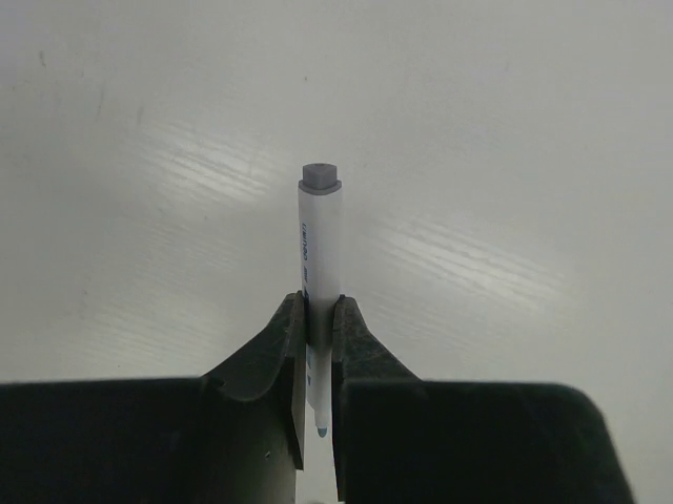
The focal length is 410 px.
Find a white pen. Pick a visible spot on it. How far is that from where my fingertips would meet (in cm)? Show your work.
Where the fingertips would meet: pixel (323, 302), depth ~ 14.9 cm
White pen: pixel (319, 184), depth ~ 11.4 cm
Ahead = object depth - fingertip depth = 11.4 - 14.9 = -3.5 cm
Right of the fingertips ~ 0.0 cm
Down from the fingertips ~ -3.7 cm
Distance = sqrt(ahead**2 + right**2 + down**2) = sqrt((-3.5)**2 + 0.0**2 + (-3.7)**2) = 5.1 cm
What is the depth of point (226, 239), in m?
0.239
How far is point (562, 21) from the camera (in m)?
0.253
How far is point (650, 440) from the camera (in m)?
0.299
